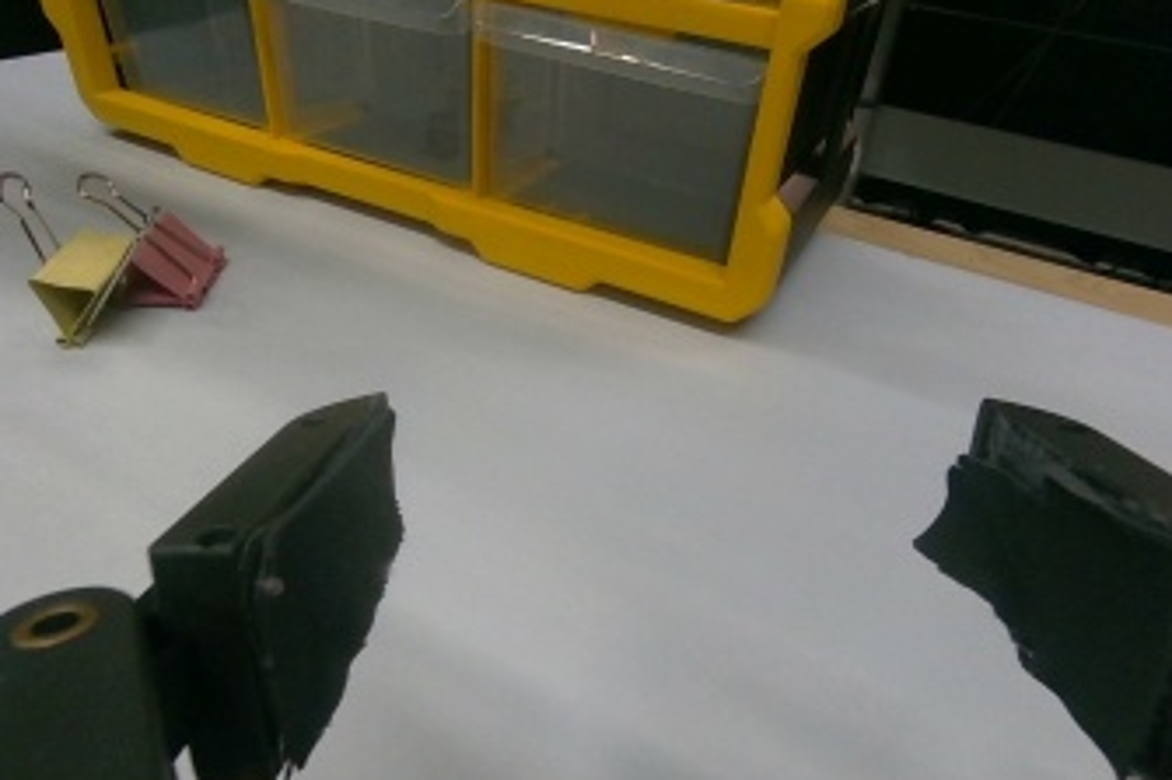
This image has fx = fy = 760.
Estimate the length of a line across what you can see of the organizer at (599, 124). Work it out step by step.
True size ≈ 33.7 cm
Edge pixels: (180, 152), (848, 152)
Apparent size = 848 - 180 = 668 px
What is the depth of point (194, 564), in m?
0.063
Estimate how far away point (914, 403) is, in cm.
28.0
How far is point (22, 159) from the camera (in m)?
0.389
